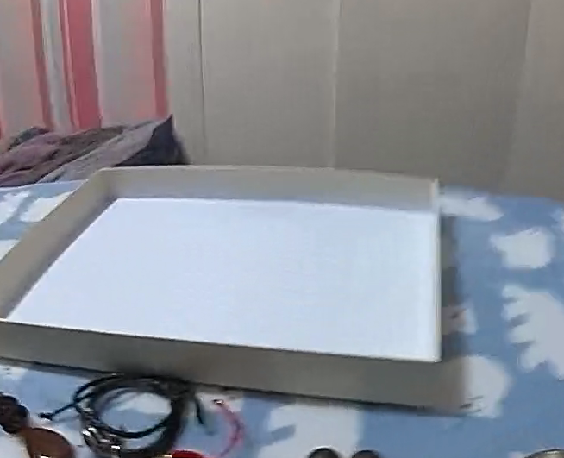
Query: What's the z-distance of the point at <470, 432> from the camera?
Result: 25.0 centimetres
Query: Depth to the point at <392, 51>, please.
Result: 111.2 centimetres
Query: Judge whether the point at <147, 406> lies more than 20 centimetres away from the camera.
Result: yes
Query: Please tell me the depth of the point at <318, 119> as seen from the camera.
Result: 122.0 centimetres
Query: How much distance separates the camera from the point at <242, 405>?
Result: 28.1 centimetres
